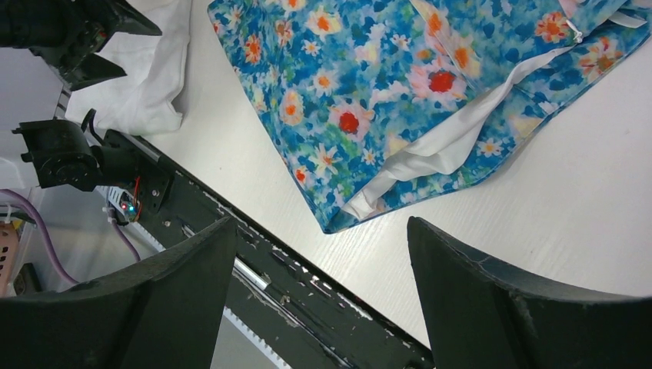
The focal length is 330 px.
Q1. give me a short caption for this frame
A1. Floral garment on a white table

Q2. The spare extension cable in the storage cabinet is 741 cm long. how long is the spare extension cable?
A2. The spare extension cable is 741 cm long.

Q3. Measure how far the black rail at <307, 300> and point <418, 58> are from each other. In mm, please. Number only.
A3. 287

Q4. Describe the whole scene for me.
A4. A blue floral garment with red, orange and white flowers lies on a white surface, with its pale inside showing along a fold. Two dark gripper fingers come in from the bottom edge, and a black rail runs along the side of the table. At the left there's other black robot hardware, a white cloth, purple cables and a small circuit board with lit LEDs.

Q5. Which has more distance from the camera: point <493, 214> or point <187, 37>?
A5. point <187, 37>

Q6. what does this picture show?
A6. A wrist camera view of a blue flower-print garment on a white table, with dark gripper fingers in the foreground and more robot hardware at the left.

Q7. Distance of the black rail at <307, 300> from the lens? In mm, please. Number only.
A7. 392

Q8. What's the depth to point <123, 260>? In mm, please. Number only.
A8. 560

